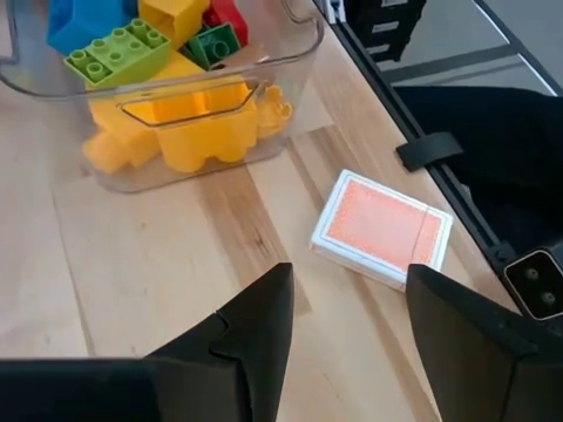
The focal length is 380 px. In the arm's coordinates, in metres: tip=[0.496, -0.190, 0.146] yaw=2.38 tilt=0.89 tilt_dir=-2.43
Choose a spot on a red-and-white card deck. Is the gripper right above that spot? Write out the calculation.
Red-and-white card deck: at (382, 229)
Spot straight below the gripper: (308, 368)
Error right in the picture ≈ 0.051 m
Error up in the picture ≈ 0.091 m
Picture right, in the arm's axes = (cos(yaw), sin(yaw)) = (cos(2.38), sin(2.38)) = (-0.724, 0.690)
Picture up, in the arm's axes = (-sin(yaw), cos(yaw)) = (-0.690, -0.724)
Move = error right × picture right + error up × picture up = 0.051 × (-0.724, 0.690) + 0.091 × (-0.690, -0.724) = (-0.100, -0.031) m
Target = tip + move = (0.496, -0.190) + (-0.100, -0.031) = (0.396, -0.221) m
Distance to move = √((-0.100)² + (-0.031)²) = 0.105 m
Lined up (within 0.02 m)? 0.105 ≥ 0.02, so no
